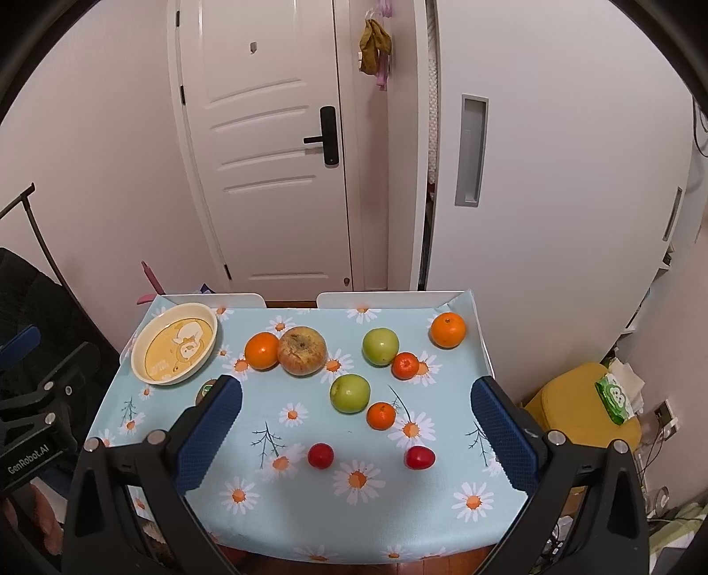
To move the small red fruit at [419, 458] onto the spot where the large apple at [379, 348] is, which way and how far in camera left/right, up/down and forward/back? (Unit: cm)
Answer: Left: 3.8 centimeters, then up: 11.3 centimeters, then forward: 11.0 centimeters.
Hey, can you tell me if the large apple is narrower than 4 centimeters?
Answer: No.
